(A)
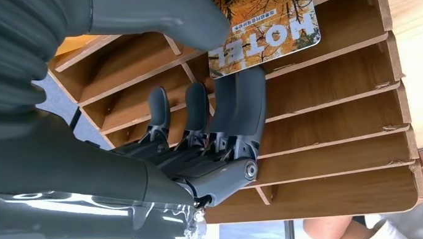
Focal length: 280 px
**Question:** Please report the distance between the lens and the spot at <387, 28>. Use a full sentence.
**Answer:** Relative to the camera, the spot at <387, 28> sits at a depth of 9.9 cm.

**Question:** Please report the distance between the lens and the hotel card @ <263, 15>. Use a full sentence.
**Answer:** The range from the camera to the hotel card @ <263, 15> is 11.3 cm.

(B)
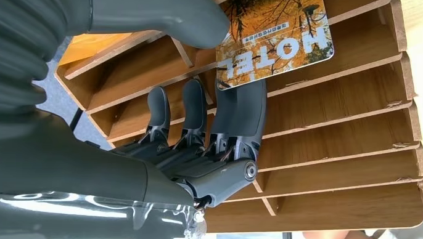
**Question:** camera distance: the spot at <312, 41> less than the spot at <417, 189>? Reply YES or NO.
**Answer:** YES

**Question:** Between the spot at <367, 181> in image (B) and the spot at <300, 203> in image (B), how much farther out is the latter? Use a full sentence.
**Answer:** How much farther the spot at <300, 203> in image (B) is than the spot at <367, 181> in image (B) from the camera: 4.0 cm.

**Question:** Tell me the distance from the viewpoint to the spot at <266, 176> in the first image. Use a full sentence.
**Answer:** The camera sees the spot at <266, 176> in the first image at a depth of 17.4 cm.

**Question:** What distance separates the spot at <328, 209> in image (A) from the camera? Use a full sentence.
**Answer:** The distance from the camera to the spot at <328, 209> in image (A) is 16.5 cm.

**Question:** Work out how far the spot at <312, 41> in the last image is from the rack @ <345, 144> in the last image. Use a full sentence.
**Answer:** Measured in 3D, the distance from the spot at <312, 41> in the last image to the rack @ <345, 144> in the last image is 6.6 cm.

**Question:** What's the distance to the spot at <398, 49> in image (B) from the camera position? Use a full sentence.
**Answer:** The distance between the lens and the spot at <398, 49> in image (B) is 10.0 cm.

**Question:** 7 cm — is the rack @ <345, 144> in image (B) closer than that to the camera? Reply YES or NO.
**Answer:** NO

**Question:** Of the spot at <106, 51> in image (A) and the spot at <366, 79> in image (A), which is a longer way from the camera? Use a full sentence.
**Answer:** Between the spot at <366, 79> in image (A) and the spot at <106, 51> in image (A), the one that lies farther from the camera is the spot at <106, 51> in image (A).

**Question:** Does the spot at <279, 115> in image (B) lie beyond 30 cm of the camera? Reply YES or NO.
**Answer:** NO

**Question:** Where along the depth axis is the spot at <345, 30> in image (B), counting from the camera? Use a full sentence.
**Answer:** From the lens, the spot at <345, 30> in image (B) is about 12.4 cm away.

